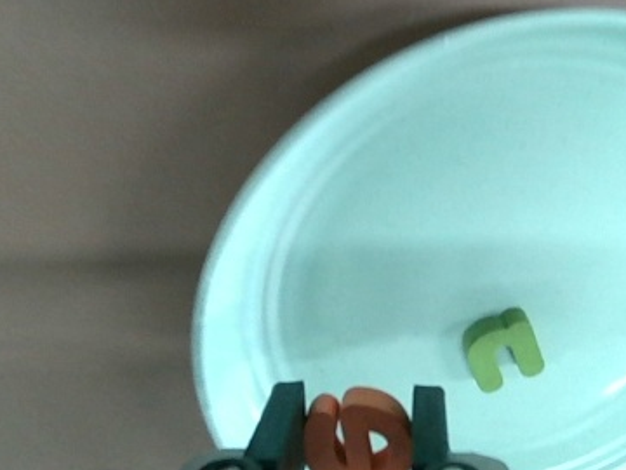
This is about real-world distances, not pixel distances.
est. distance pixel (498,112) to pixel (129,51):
9.9 centimetres.
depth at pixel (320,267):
20.2 centimetres.
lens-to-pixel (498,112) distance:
18.0 centimetres.
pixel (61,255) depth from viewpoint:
20.7 centimetres.
